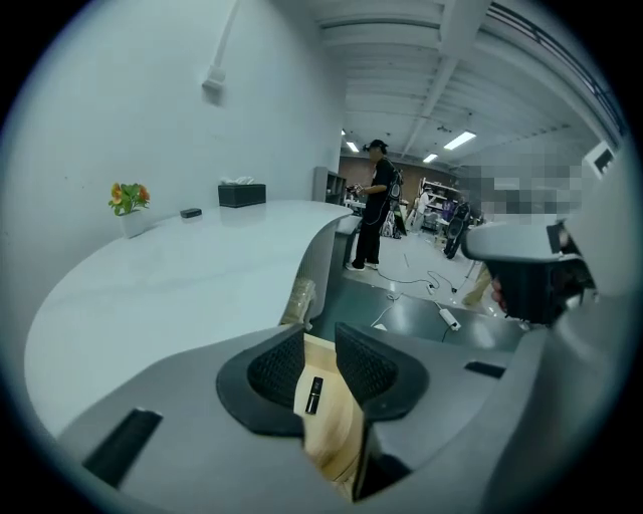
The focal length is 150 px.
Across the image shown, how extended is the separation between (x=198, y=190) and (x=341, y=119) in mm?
2110

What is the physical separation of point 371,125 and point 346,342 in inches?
189.07

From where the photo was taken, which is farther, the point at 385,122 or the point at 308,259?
the point at 385,122

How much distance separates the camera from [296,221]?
0.476 metres

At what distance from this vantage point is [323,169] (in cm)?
136.1

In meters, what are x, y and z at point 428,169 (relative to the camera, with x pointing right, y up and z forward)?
(3.883, 2.983, 4.251)

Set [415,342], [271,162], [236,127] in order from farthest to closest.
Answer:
[271,162]
[236,127]
[415,342]

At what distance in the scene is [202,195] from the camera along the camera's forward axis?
1.707ft

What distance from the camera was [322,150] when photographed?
1.426m

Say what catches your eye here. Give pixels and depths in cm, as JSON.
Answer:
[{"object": "small black tube", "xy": [313, 393], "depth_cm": 23.1}]

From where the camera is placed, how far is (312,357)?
0.899 ft

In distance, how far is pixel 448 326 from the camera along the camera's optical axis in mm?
1007

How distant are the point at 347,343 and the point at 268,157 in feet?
3.353

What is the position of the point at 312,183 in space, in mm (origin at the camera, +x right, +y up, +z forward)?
(-60, 711, 1449)

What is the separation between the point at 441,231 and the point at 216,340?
532.2cm

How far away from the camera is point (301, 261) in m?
0.261

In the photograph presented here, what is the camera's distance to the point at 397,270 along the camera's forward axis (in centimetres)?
212.0
